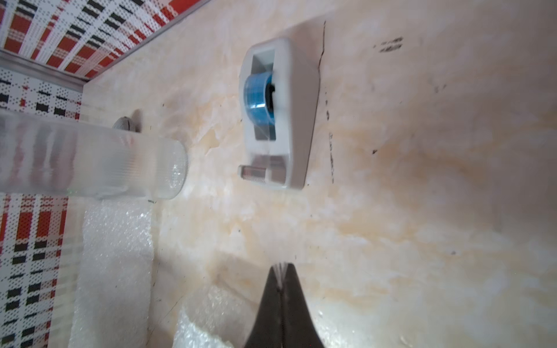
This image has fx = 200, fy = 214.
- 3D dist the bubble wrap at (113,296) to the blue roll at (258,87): 438 mm
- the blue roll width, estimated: 22 mm
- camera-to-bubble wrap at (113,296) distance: 350 mm
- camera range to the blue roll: 150 mm
